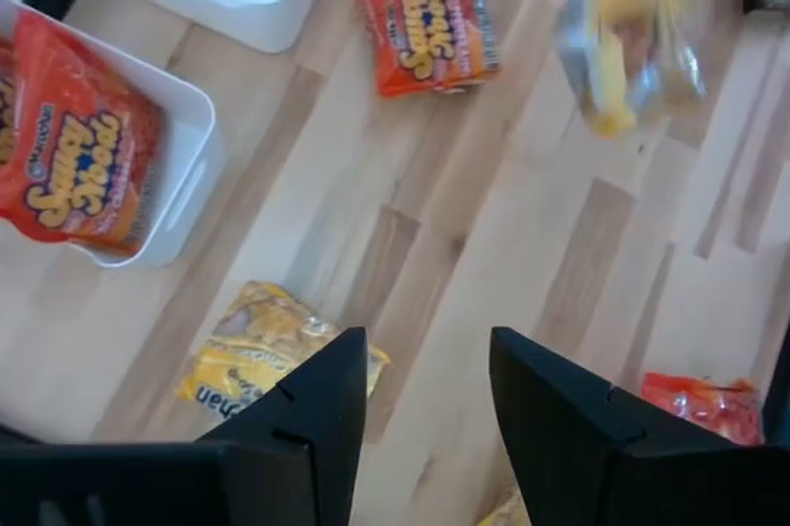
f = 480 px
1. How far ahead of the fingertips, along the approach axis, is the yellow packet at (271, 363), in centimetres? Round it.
22
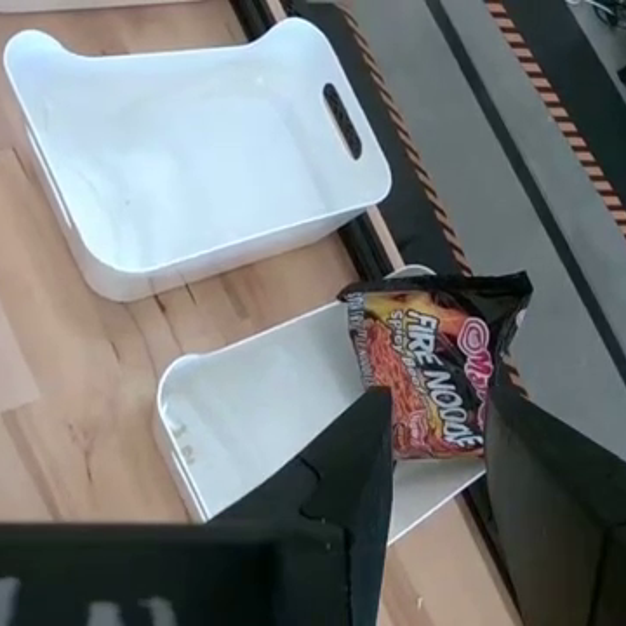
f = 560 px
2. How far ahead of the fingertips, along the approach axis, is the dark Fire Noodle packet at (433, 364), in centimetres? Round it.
20
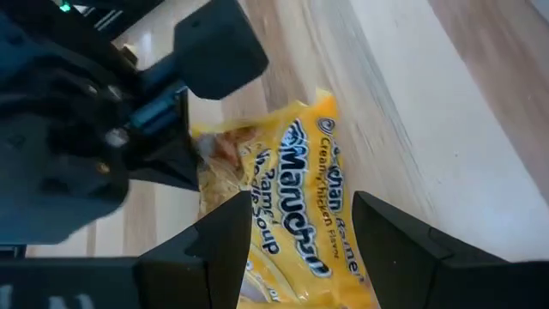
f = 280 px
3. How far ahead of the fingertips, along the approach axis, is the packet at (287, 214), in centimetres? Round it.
4
